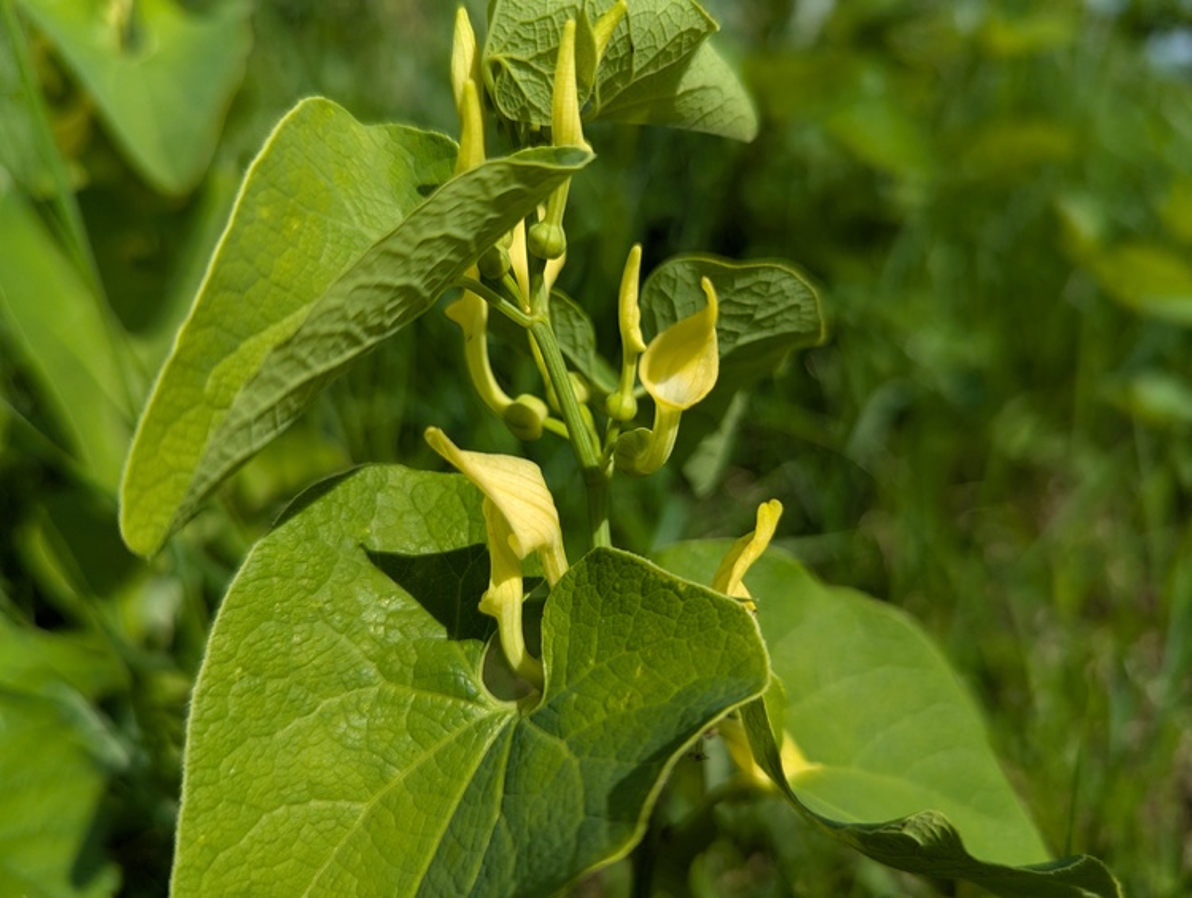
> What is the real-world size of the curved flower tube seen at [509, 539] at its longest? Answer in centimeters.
~2.6 centimeters
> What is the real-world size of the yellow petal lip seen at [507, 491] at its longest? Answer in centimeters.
~2.0 centimeters
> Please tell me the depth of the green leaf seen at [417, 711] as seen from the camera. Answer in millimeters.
~207 millimeters
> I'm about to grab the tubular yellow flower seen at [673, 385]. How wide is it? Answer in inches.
~0.3 inches
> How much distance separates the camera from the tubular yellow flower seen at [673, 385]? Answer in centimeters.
~20.9 centimeters
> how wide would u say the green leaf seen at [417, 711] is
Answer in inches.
~2.5 inches
